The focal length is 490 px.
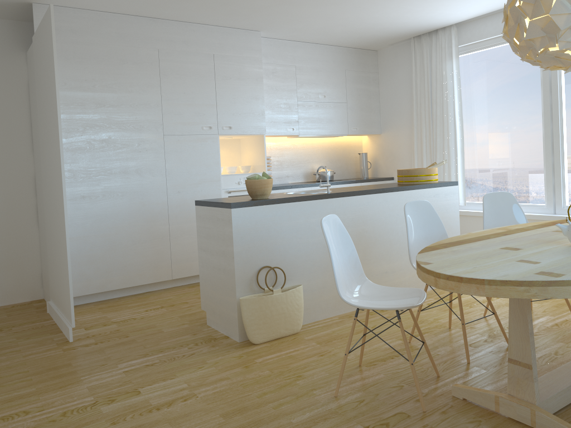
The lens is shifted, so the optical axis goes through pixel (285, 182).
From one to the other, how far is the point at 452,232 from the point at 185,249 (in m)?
2.62

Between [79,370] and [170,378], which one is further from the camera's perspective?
[79,370]

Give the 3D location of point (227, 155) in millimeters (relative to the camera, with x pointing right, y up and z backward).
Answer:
(-696, 327, -5954)

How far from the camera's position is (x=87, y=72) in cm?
451

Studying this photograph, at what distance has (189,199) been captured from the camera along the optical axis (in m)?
5.06

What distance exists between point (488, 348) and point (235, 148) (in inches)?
150

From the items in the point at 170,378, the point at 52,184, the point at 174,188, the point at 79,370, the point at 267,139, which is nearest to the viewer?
the point at 170,378

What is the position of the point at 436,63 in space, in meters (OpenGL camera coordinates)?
(1.82, 1.44, -5.95)

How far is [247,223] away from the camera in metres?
3.38

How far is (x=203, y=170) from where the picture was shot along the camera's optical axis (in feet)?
16.9

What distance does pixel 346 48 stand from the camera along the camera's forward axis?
21.3ft

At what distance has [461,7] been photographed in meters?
5.05

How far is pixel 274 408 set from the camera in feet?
7.90

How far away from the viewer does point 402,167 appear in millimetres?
6564

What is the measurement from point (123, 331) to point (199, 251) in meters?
0.82

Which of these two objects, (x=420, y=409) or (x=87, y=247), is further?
(x=87, y=247)

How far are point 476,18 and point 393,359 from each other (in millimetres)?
4157

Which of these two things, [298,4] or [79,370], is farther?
[298,4]

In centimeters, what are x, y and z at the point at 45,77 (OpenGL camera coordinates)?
(-186, 82, -382)

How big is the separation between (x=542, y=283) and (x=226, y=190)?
390cm

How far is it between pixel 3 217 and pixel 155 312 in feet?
5.96

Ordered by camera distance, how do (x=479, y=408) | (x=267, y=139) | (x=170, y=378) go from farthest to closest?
(x=267, y=139), (x=170, y=378), (x=479, y=408)

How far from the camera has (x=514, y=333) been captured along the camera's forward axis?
2.19 metres
